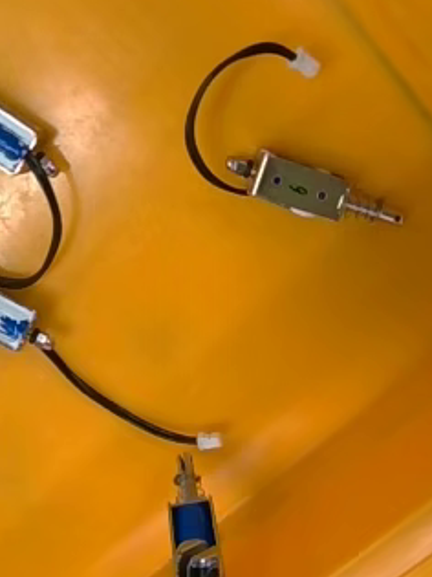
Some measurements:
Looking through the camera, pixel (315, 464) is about 0.263 m away.
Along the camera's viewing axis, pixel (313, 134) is 0.241 m out.
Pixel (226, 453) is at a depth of 0.268 m.
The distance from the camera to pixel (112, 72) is 0.236 m.
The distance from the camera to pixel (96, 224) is 0.248 m.
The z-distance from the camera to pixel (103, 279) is 0.252 m.
